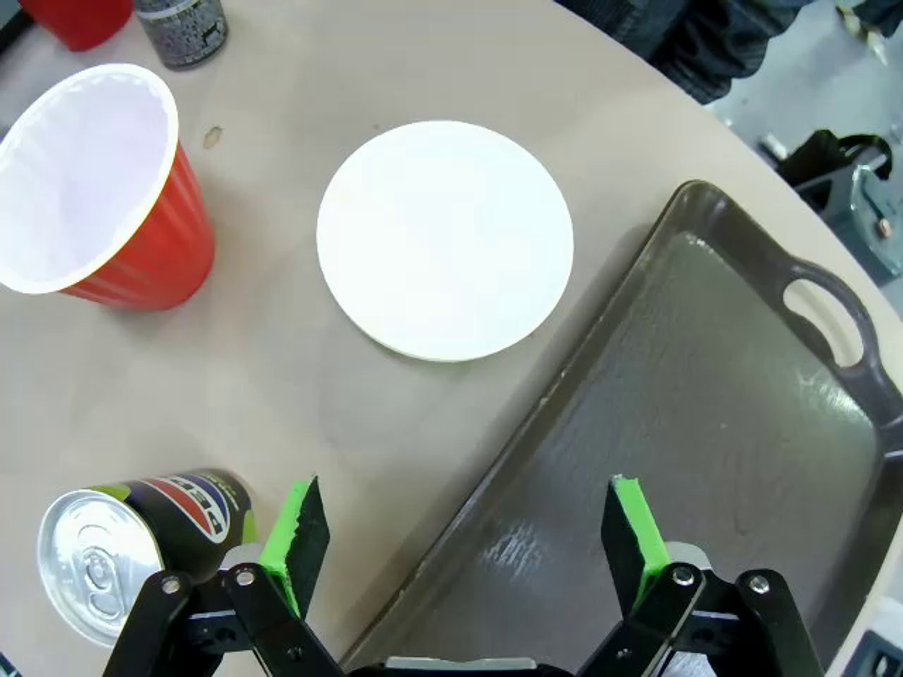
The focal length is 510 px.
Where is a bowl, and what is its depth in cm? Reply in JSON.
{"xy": [445, 237], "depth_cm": 21.7}
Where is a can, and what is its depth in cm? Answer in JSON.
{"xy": [134, 552], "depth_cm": 12.0}
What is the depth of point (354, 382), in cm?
24.9
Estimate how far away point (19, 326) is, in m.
0.226
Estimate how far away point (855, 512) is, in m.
0.276
